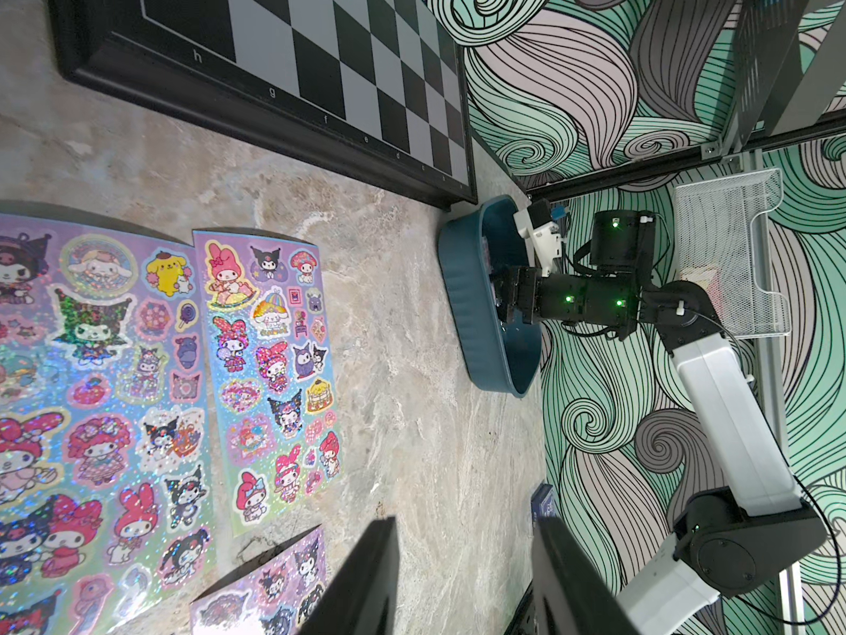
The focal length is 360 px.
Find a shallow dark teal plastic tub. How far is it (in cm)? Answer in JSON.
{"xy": [499, 349], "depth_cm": 44.1}
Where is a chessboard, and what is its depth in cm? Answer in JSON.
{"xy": [332, 81], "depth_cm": 25.6}
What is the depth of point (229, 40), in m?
0.194
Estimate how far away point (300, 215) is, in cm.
27.3
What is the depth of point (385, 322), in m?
0.350
